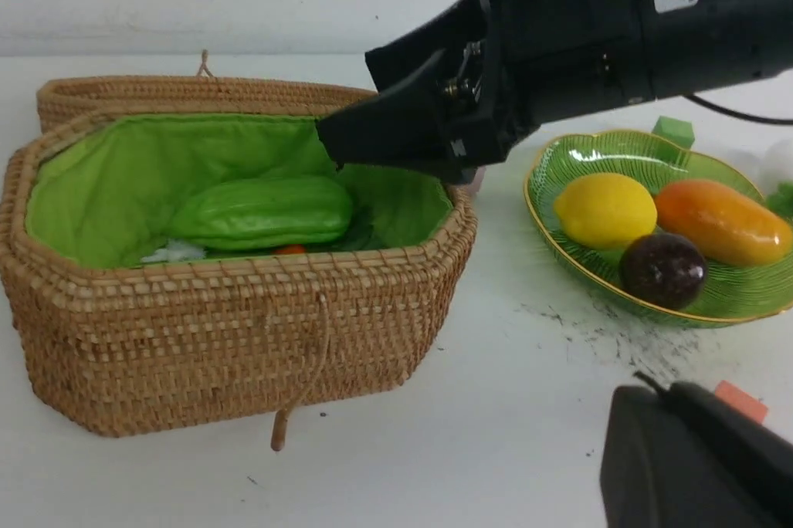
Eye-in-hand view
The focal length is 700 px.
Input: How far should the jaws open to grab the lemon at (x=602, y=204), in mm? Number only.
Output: 75
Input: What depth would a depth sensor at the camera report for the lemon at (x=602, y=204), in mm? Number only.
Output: 557
